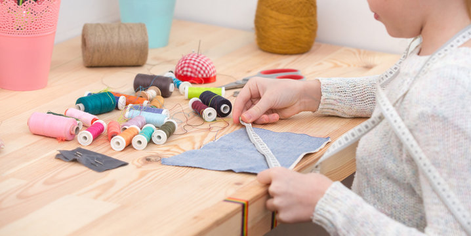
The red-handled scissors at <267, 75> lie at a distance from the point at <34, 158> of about 42.9 cm.
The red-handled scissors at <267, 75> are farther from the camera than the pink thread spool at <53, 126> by 24.5 cm.
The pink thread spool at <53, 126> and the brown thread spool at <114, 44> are 29.6 cm apart.
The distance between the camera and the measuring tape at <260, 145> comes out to 99.6 cm.
